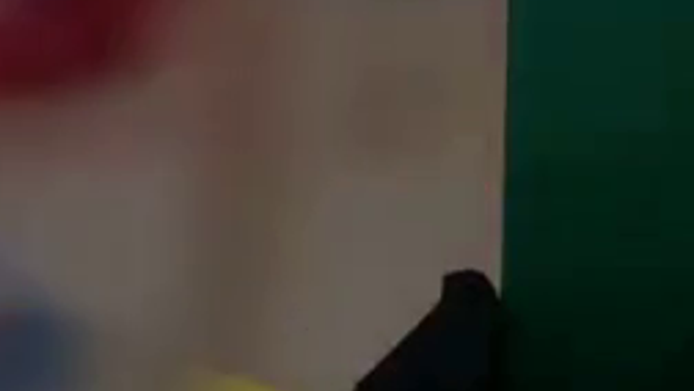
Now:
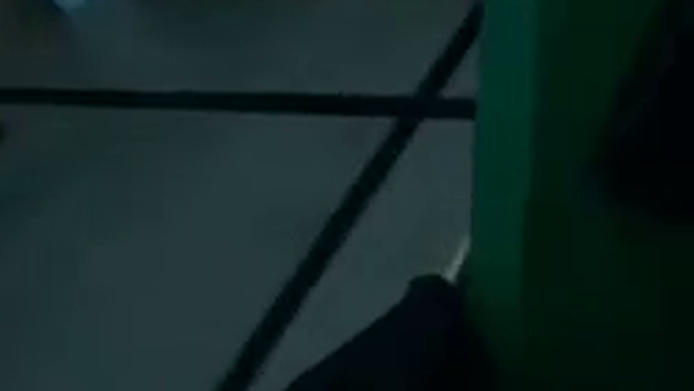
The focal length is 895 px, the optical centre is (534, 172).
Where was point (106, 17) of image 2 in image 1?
out of view
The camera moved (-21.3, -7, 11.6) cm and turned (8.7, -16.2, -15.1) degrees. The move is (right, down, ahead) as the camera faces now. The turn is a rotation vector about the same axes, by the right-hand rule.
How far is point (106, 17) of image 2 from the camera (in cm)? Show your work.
In image 1: out of view, so can't triangulate
Depth by eye ≈ 311.4 cm
